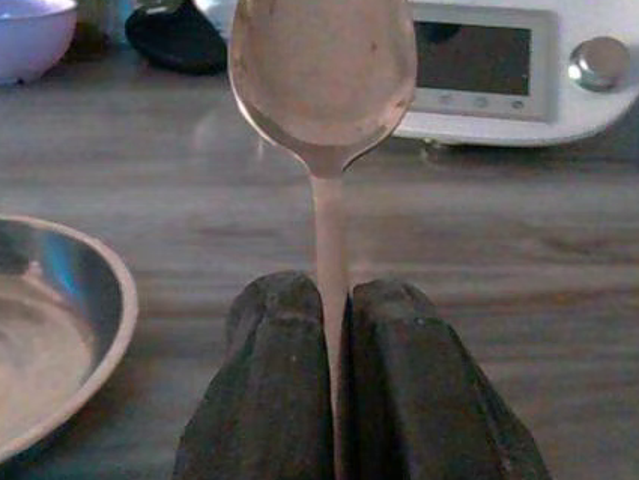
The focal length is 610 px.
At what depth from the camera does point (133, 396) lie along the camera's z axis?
0.216 metres

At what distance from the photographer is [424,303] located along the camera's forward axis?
0.086 meters

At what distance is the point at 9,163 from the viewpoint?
15.22 inches

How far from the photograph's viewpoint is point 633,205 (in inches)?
16.33

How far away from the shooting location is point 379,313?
0.081 m

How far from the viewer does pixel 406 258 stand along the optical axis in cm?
32.7

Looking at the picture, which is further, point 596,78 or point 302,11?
point 596,78

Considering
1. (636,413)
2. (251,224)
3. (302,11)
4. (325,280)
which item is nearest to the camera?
(325,280)

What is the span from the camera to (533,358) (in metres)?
0.262

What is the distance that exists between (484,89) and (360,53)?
33.4 cm

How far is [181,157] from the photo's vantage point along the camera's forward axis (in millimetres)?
419

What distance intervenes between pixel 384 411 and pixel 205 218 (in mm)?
286

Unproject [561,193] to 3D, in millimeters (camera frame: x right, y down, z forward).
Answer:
(158, -30, 419)

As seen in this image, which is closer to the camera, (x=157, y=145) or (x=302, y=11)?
(x=302, y=11)

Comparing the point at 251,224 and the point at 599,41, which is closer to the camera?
the point at 251,224

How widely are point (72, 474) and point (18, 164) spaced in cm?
26.4

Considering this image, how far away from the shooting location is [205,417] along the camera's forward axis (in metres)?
0.066

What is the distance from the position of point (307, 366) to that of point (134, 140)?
403mm

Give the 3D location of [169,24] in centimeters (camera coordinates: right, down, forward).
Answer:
(-14.9, -21.2, 59.9)

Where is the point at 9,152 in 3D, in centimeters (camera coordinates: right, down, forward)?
(-21.1, -6.0, 40.2)

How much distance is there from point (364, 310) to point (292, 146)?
56 mm

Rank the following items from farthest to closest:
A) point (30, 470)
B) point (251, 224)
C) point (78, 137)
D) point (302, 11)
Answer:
point (78, 137) > point (251, 224) > point (30, 470) > point (302, 11)

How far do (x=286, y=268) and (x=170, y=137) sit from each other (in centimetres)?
19.4
